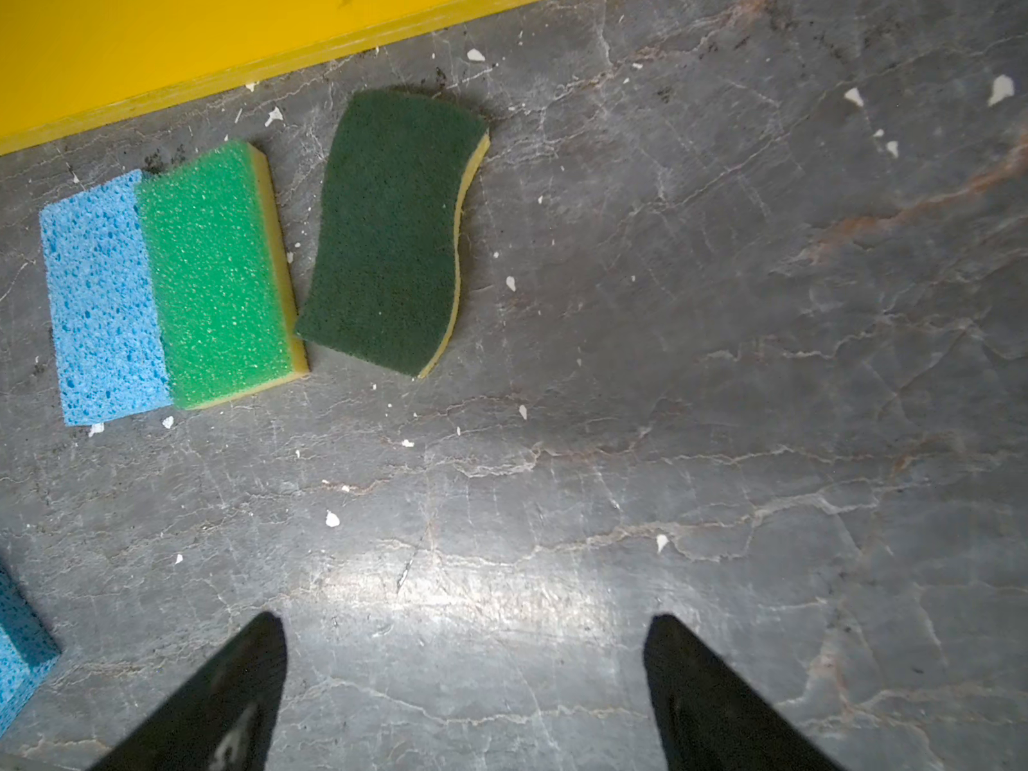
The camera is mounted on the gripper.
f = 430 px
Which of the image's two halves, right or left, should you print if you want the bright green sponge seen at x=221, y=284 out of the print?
right
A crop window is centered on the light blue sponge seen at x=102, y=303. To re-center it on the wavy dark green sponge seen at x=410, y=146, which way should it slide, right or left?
right
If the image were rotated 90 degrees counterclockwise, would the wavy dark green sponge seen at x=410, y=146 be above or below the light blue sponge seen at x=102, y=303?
above
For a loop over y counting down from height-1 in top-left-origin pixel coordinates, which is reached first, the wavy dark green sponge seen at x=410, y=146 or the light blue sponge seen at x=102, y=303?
the light blue sponge
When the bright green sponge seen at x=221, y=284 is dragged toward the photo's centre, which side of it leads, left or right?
right
